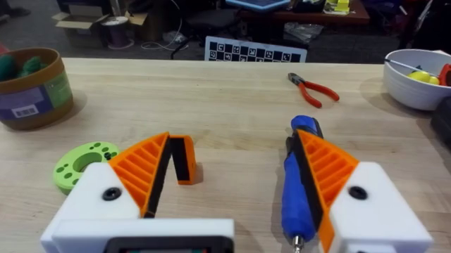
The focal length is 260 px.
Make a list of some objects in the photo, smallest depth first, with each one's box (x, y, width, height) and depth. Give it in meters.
- blue electric screwdriver: [281, 115, 42, 138], 0.263 m
- green plastic ring: [53, 141, 66, 54], 0.348 m
- brown plastic pot: [0, 48, 73, 82], 0.424 m
- white bowl: [383, 49, 68, 61], 0.431 m
- red-handled pliers: [288, 73, 52, 35], 0.544 m
- cardboard box: [52, 6, 57, 42], 2.803 m
- cable spool: [101, 16, 34, 34], 2.877 m
- cardboard box: [125, 0, 41, 41], 3.035 m

